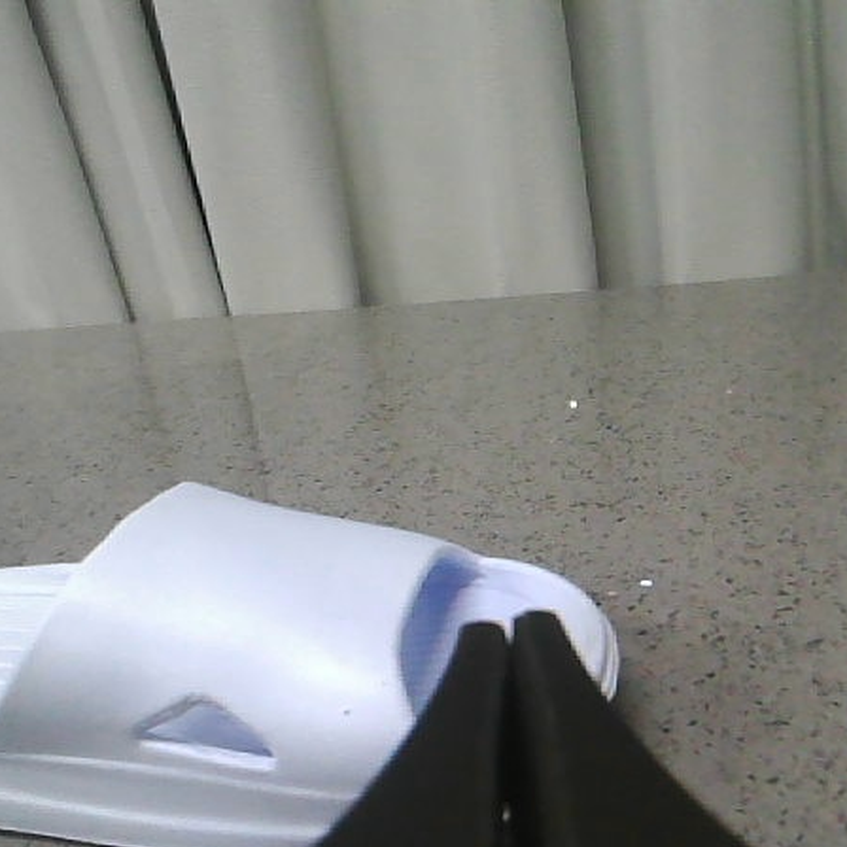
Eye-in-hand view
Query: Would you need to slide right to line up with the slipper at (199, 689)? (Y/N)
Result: N
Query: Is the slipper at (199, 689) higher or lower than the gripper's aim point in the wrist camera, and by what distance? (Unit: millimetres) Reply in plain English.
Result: That's 53 millimetres down, gripper frame.
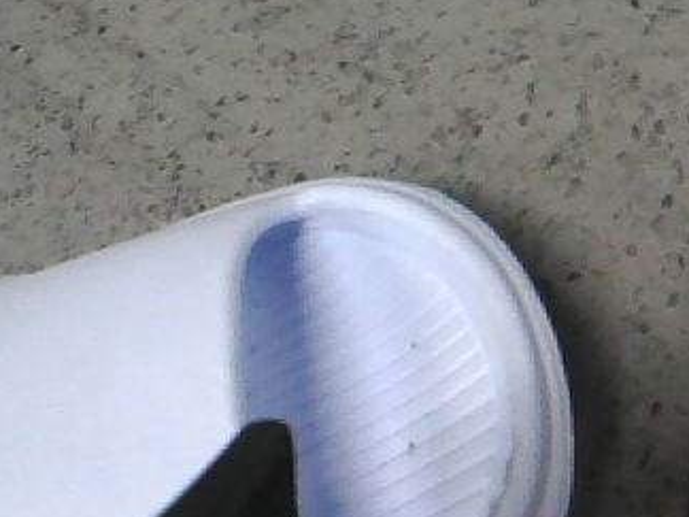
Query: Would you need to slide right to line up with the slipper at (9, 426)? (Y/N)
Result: N
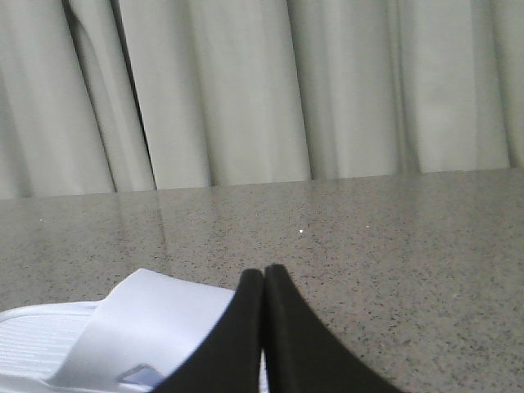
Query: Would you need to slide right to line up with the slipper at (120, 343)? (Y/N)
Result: N
